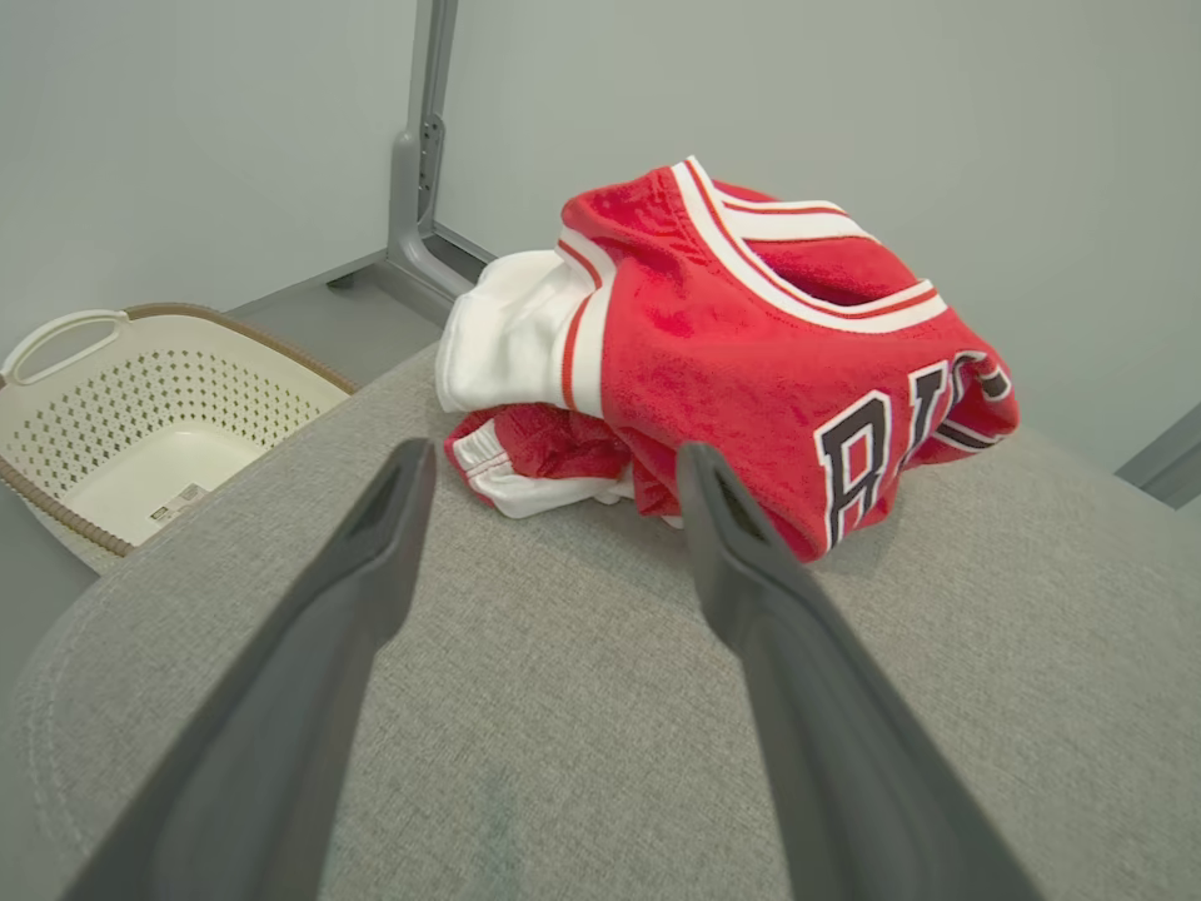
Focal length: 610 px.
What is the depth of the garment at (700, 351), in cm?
22.4
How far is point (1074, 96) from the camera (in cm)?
51.6
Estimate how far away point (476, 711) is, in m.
0.197
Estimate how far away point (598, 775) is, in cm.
19.0
